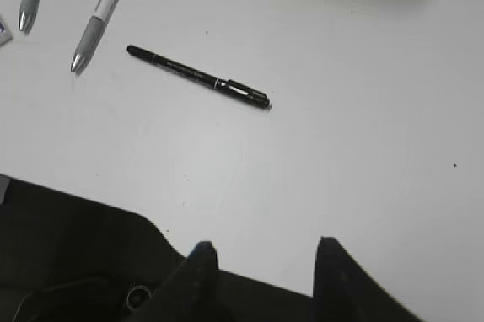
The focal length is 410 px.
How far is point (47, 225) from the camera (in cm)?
105.4
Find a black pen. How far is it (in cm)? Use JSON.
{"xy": [198, 77], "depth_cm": 35.9}
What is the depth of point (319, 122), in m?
0.35
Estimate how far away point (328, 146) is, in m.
0.35
